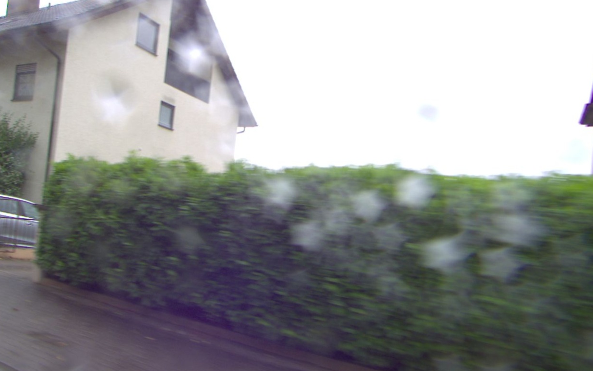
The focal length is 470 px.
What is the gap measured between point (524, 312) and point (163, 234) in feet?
12.8

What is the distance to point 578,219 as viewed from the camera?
424 cm

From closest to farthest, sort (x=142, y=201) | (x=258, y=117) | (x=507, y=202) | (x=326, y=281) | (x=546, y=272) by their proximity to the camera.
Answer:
(x=546, y=272), (x=507, y=202), (x=326, y=281), (x=258, y=117), (x=142, y=201)

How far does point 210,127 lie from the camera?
75.0 feet

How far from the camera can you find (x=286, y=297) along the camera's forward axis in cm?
507

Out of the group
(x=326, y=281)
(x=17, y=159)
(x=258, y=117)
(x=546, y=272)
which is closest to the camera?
(x=546, y=272)

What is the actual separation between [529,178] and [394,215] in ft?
4.74

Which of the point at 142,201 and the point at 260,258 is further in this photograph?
the point at 142,201

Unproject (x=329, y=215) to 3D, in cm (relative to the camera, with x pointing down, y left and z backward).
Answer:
(31, -34, -508)

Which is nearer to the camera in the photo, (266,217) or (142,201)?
(266,217)

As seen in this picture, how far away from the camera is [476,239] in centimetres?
442

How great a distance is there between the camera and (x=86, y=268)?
6312 mm

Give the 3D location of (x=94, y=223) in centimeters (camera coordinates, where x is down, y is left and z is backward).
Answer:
(50, 282, -630)

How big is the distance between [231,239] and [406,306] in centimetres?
200

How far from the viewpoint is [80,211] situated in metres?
6.49

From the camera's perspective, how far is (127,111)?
17821 millimetres

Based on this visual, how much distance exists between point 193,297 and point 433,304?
2687mm

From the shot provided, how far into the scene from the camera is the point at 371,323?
4643 millimetres

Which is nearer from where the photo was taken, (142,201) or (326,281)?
(326,281)

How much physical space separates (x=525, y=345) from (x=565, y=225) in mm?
1018

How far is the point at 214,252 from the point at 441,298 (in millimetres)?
2492

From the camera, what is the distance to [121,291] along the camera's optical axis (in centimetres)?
602

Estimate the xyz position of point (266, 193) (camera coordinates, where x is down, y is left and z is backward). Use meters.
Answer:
(0.09, 0.35, -5.30)
